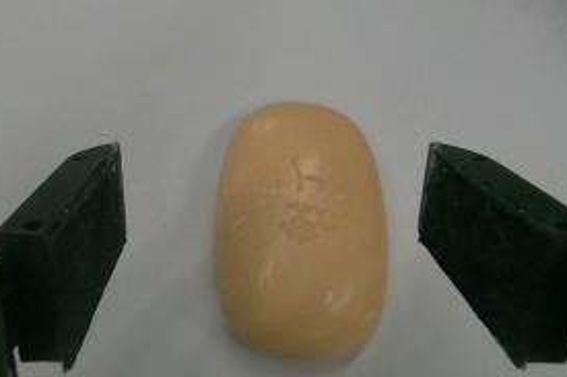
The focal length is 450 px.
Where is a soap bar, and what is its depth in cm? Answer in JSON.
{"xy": [302, 254], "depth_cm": 13.9}
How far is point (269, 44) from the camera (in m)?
0.213
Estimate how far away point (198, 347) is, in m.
0.148
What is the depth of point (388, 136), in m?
0.189
